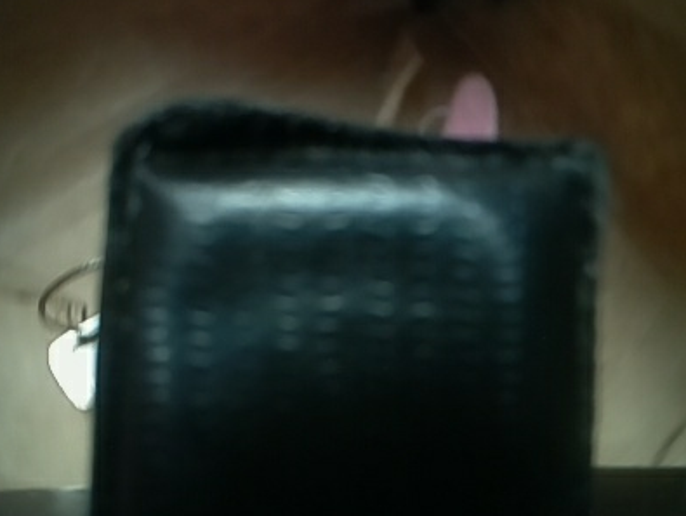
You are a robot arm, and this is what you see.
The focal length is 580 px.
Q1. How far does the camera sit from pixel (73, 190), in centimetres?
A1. 16.7 centimetres

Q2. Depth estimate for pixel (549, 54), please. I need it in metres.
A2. 0.179 metres

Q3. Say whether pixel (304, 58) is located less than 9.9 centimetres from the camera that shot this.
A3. no

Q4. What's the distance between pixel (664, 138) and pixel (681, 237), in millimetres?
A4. 30 millimetres

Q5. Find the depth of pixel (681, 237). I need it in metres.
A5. 0.176 metres

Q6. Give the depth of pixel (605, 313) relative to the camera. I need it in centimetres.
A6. 17.5 centimetres

